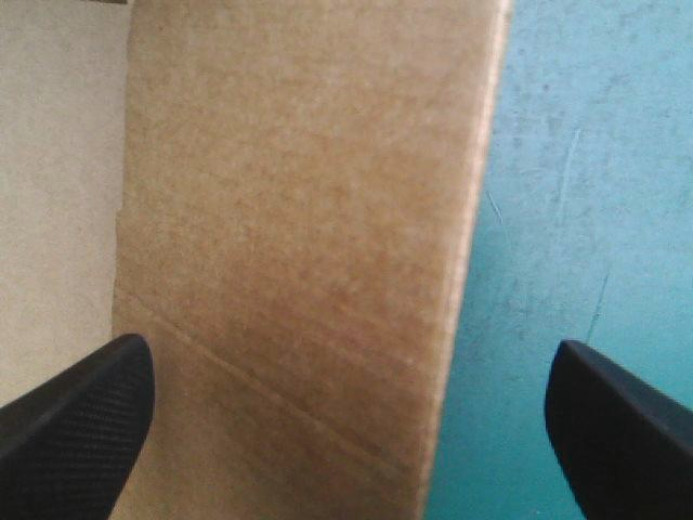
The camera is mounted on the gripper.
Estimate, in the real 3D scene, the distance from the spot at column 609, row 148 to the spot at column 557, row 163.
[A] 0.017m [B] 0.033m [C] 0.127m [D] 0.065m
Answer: A
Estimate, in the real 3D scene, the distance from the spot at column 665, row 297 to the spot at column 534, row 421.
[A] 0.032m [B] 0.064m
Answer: B
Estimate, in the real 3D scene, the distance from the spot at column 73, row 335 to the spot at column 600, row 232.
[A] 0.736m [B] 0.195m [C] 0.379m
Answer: B
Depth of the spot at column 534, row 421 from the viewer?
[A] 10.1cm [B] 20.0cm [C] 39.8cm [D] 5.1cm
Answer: B
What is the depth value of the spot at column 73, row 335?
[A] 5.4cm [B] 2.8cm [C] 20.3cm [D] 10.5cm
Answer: C
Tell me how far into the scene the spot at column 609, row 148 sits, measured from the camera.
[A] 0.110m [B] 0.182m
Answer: B
